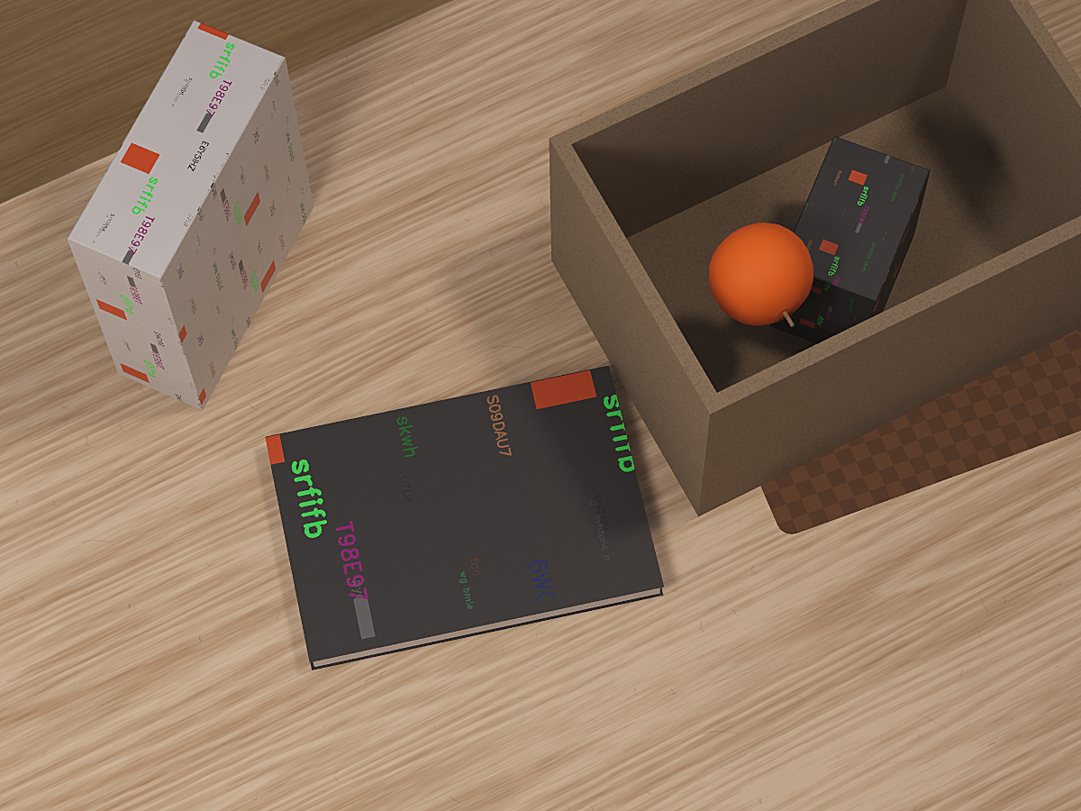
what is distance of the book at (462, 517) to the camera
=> 177 cm
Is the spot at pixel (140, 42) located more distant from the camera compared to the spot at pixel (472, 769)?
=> yes
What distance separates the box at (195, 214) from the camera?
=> 165 cm
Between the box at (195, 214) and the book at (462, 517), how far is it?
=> 26 cm
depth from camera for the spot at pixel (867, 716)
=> 174 cm
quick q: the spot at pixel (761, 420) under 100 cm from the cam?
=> no
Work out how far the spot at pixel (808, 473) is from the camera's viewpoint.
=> 180 cm
